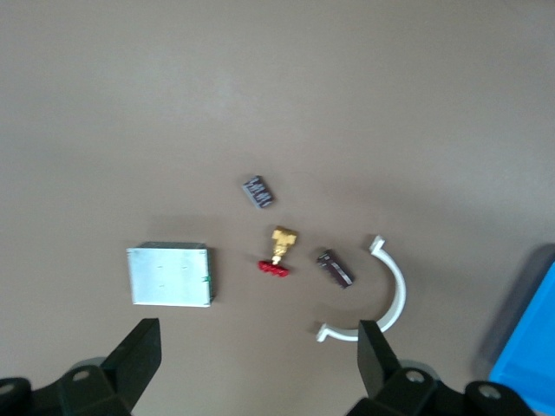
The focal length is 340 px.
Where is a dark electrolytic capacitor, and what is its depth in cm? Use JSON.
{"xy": [328, 260], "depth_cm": 52.9}
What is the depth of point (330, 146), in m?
0.52
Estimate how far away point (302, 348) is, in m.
0.59
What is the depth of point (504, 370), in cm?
55.6
